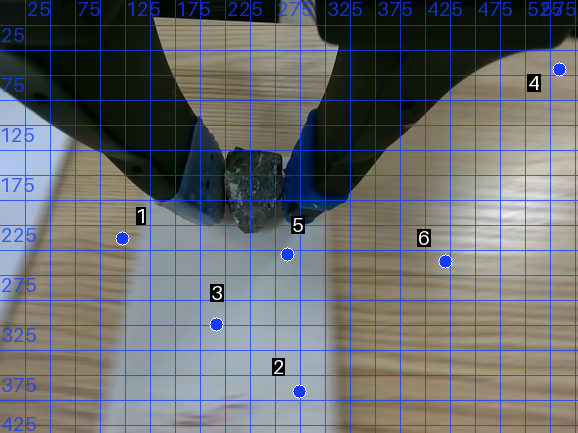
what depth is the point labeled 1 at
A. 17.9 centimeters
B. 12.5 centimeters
B.
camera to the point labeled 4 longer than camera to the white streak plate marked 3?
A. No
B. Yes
B.
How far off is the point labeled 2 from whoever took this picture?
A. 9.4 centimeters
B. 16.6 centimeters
A.
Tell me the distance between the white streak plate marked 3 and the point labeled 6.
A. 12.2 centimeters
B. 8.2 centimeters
B.
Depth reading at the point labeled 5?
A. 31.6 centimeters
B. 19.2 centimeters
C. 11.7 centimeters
C.
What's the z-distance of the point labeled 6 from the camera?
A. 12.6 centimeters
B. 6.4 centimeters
A.
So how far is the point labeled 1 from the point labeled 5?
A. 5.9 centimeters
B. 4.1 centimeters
A.
